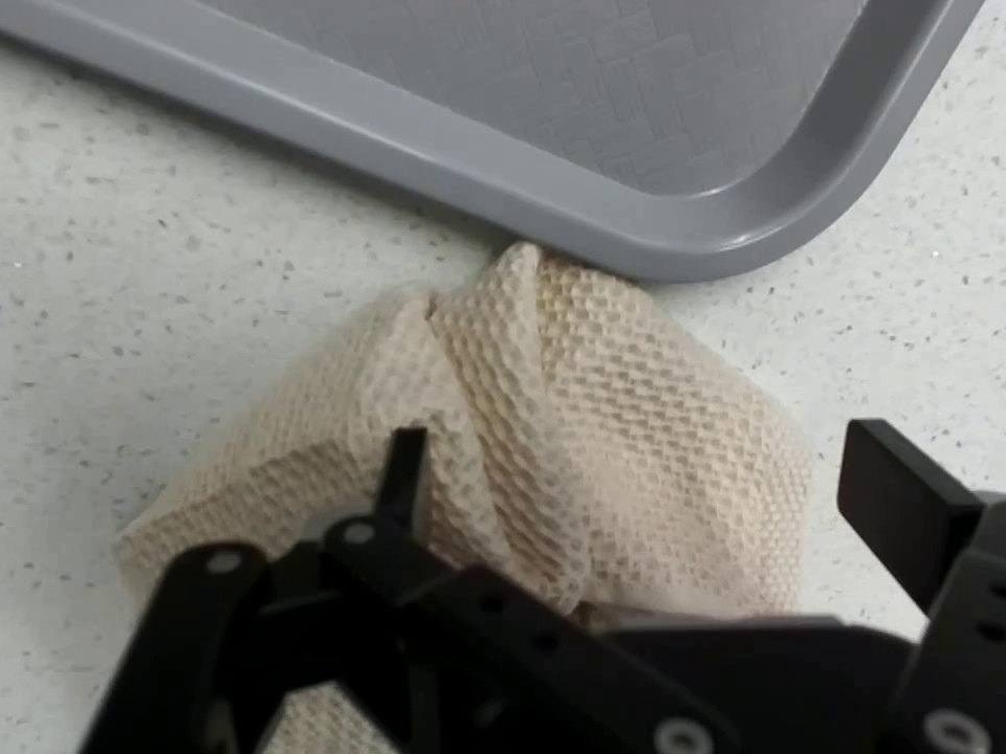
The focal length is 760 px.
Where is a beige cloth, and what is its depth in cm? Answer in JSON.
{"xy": [617, 457], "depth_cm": 21.6}
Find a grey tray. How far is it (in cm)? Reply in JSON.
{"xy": [664, 132], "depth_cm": 20.8}
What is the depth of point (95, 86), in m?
0.19
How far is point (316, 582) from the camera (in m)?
0.11
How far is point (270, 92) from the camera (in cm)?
17.9
